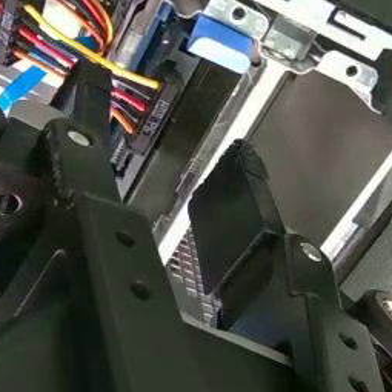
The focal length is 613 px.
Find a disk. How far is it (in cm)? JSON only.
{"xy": [220, 34], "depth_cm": 16.2}
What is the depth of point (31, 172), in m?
0.108
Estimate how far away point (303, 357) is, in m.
0.089
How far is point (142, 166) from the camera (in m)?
0.187
